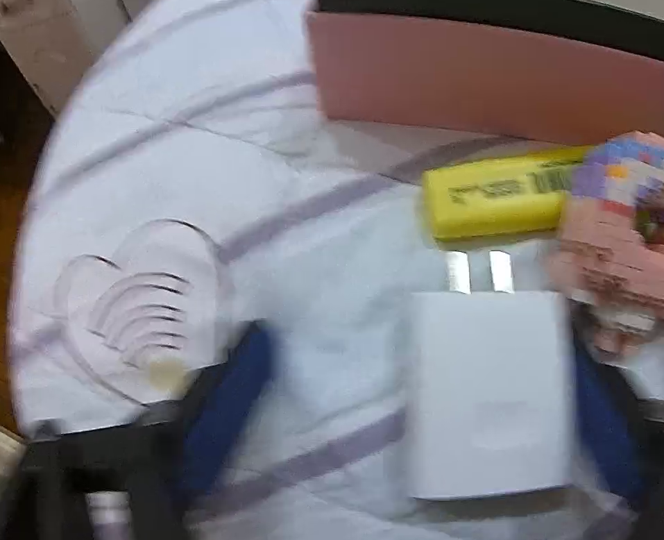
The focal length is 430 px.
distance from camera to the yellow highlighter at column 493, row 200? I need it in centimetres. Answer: Approximately 11.6 cm
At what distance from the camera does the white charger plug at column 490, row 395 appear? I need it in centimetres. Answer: Approximately 9.4 cm
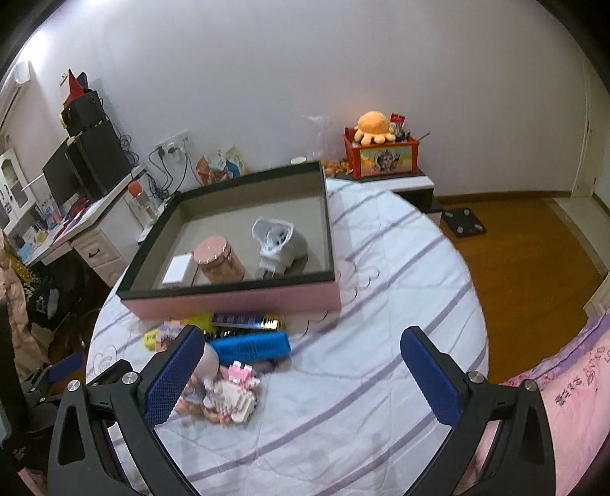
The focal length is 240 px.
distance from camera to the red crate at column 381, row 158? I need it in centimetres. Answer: Approximately 94.4 cm
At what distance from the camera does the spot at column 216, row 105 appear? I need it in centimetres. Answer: Approximately 92.9 cm
